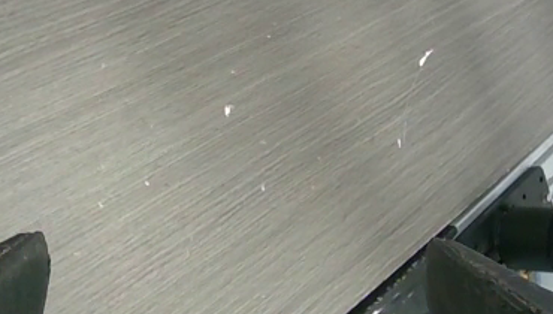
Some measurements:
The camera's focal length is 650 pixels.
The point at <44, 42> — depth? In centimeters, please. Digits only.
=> 37.0
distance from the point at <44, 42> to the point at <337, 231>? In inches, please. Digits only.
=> 10.5
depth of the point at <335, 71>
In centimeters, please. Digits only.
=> 52.6
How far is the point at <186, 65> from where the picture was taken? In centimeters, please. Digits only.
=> 43.4
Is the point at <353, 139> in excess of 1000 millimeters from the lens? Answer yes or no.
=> No.
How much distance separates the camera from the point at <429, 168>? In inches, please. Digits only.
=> 23.6
